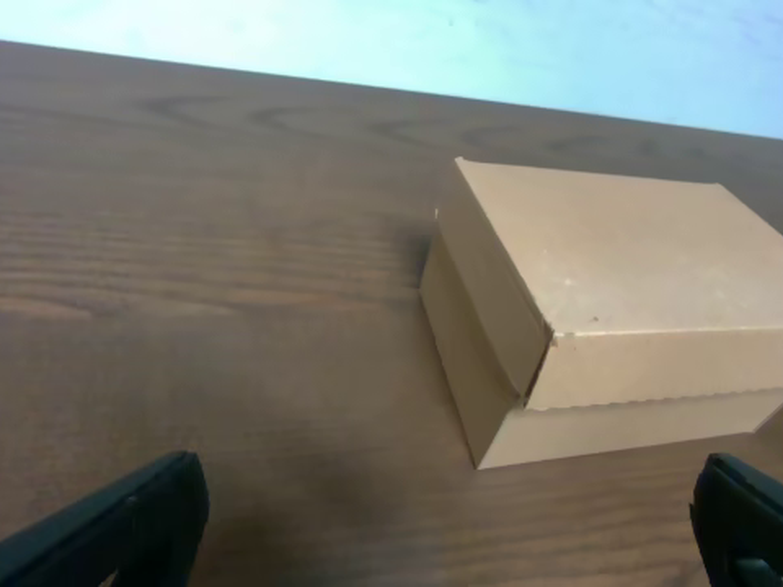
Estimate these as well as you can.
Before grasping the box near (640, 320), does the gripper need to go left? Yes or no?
No.
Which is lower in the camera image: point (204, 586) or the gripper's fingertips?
In the camera image, point (204, 586) appears lower than the gripper's fingertips.
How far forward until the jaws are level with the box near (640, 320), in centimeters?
Looks like 11.9 cm.
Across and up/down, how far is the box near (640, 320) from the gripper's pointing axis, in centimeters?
It's 8.0 cm to the right and 3.2 cm down in the gripper's frame.
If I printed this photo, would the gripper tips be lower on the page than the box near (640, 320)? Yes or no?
Yes.
